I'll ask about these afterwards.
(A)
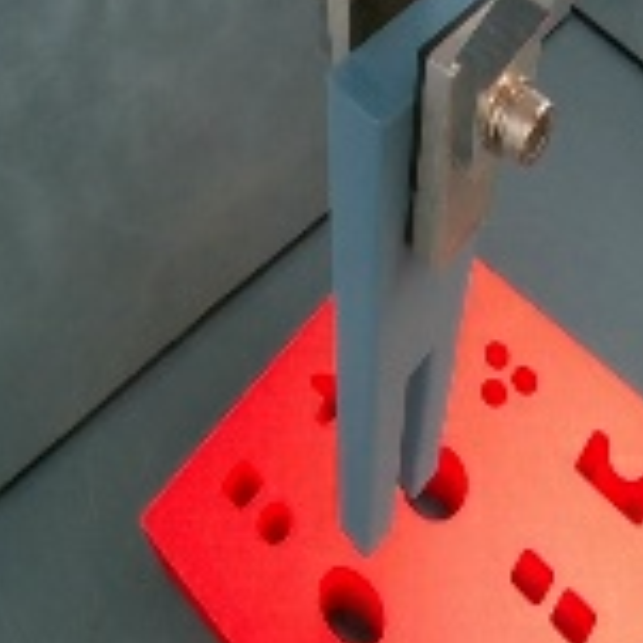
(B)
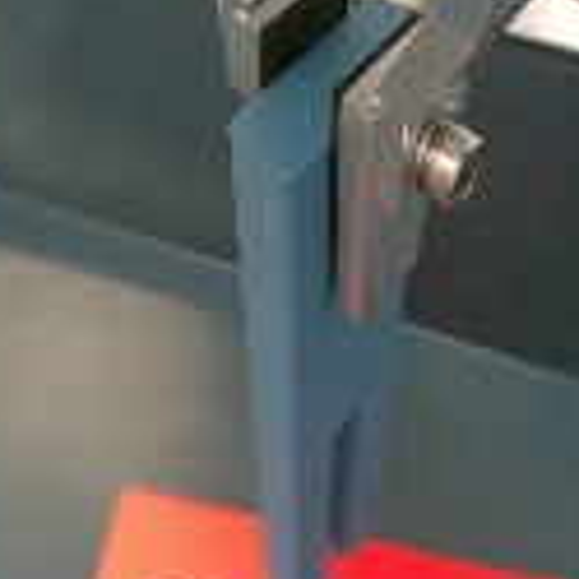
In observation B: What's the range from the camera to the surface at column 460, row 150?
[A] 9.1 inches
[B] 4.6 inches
B
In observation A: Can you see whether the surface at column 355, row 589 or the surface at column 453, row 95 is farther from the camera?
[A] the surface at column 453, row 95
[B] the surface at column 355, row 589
B
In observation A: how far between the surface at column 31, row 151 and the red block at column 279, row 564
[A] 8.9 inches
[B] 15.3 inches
A
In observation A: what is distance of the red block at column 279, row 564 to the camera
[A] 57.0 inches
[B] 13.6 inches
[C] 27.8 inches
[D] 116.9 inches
B
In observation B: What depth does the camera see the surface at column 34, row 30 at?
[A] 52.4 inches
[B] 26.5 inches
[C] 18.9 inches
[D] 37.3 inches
C
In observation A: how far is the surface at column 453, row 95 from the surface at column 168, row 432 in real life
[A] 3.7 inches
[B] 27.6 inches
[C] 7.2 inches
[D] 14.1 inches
D
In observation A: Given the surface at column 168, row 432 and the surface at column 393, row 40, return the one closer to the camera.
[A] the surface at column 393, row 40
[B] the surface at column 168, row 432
A
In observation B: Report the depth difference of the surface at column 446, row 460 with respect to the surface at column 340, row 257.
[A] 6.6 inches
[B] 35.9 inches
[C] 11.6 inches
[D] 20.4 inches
C
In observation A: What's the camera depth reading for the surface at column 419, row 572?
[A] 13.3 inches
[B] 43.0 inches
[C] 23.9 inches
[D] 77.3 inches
A
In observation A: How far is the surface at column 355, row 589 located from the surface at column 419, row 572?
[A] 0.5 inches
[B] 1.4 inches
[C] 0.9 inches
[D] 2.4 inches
B
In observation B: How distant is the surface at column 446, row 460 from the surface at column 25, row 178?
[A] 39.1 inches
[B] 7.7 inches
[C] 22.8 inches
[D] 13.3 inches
D
